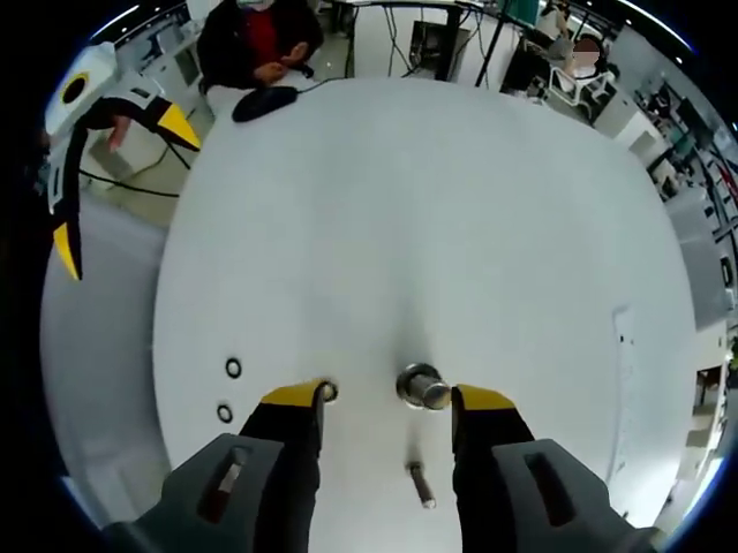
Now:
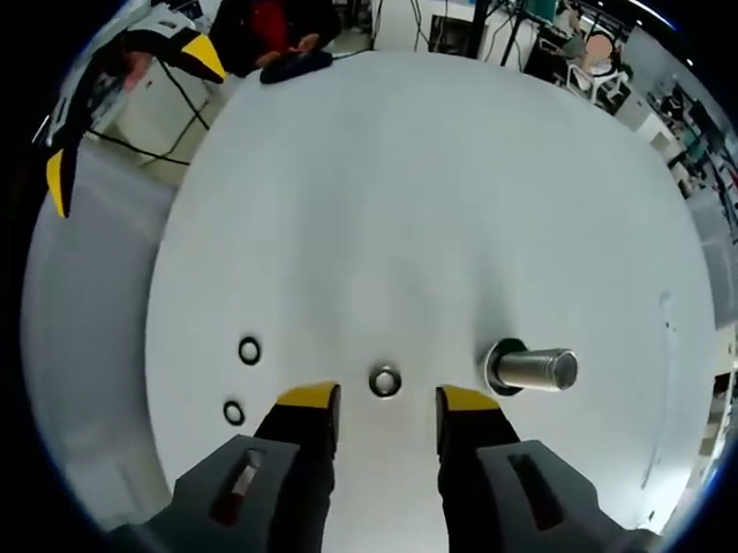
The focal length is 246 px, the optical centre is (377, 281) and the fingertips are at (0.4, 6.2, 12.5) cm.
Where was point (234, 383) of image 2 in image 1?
[223, 391]
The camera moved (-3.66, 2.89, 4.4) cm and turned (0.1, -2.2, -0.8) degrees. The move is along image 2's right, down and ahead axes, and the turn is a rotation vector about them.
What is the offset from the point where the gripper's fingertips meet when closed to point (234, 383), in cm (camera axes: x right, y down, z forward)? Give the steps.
Same point in image 1: (223, 391)
Lens distortion: too large to triangulate
Estimated depth ≈ 13.3 cm
Right of the camera ≈ -9.5 cm
Down from the camera ≈ 6.7 cm
From the fingertips = (right, down, depth) − fingertips = (-9.5, 6.7, 13.3) − (0.4, 6.2, 12.5) = (-9.9, 0.5, 0.8) cm
Would closing now pinch that exact spot? no
